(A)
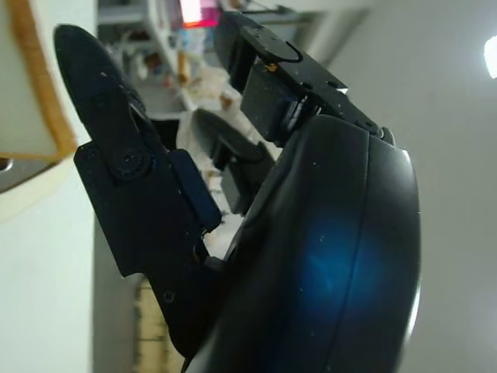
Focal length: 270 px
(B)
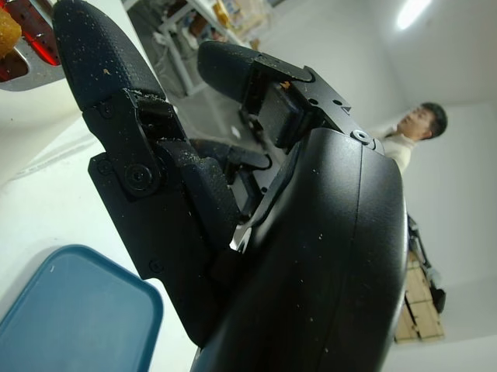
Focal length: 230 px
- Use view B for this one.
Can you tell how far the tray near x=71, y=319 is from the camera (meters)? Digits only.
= 0.23
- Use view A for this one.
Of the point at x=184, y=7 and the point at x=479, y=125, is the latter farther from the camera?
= yep
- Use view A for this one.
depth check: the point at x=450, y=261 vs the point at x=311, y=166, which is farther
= point at x=450, y=261
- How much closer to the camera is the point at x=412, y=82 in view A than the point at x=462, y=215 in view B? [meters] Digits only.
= 0.83
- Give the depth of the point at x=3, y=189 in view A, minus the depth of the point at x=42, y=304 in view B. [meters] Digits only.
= -0.08
